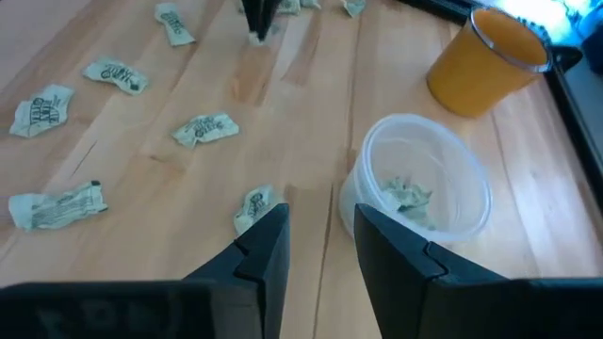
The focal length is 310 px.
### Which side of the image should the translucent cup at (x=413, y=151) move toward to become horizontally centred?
Left

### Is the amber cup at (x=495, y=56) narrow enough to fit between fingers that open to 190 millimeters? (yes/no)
Yes

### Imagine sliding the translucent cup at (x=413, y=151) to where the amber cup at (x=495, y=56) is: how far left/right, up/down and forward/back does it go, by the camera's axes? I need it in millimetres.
Right 112 millimeters, up 106 millimeters, forward 59 millimeters

